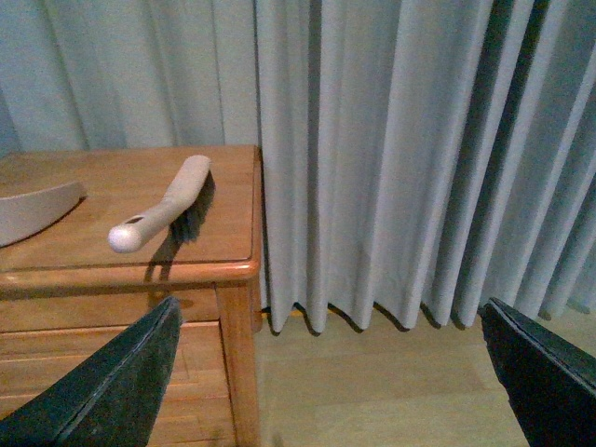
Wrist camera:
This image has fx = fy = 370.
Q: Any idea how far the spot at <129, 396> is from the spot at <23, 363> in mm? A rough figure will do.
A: 489 mm
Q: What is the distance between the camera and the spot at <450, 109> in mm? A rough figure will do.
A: 724 mm
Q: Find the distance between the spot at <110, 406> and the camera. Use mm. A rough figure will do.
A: 70 mm
